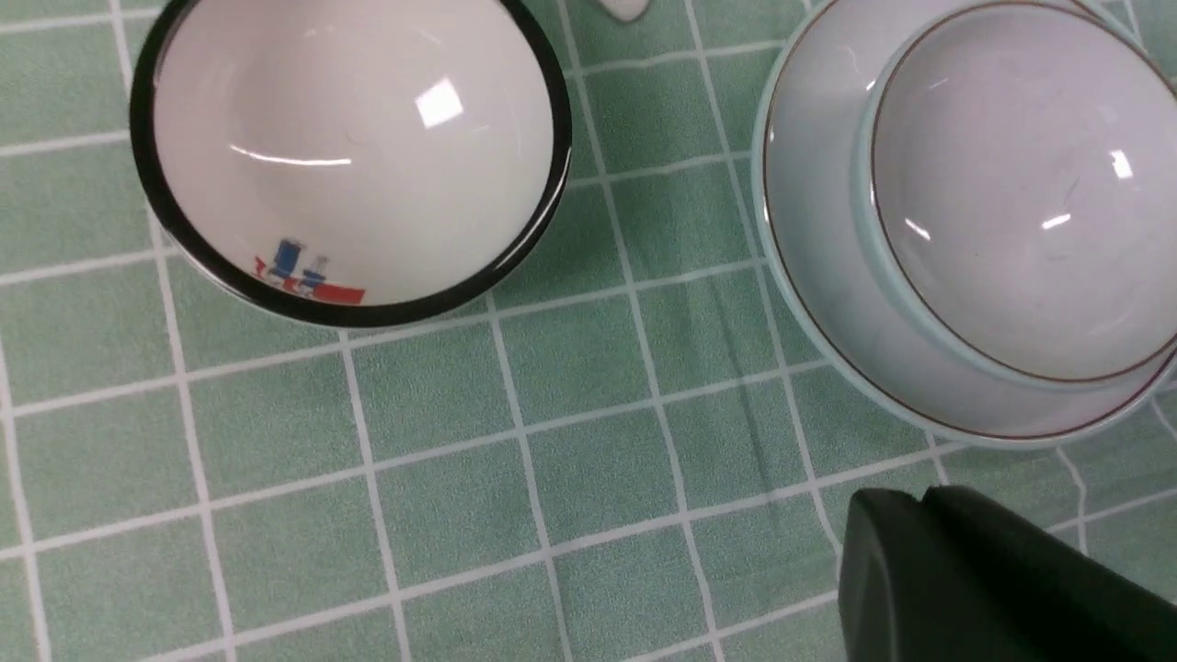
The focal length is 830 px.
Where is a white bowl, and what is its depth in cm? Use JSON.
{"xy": [349, 138], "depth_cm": 25.4}
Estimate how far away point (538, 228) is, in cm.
23.0
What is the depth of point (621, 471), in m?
0.277
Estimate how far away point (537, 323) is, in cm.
27.9
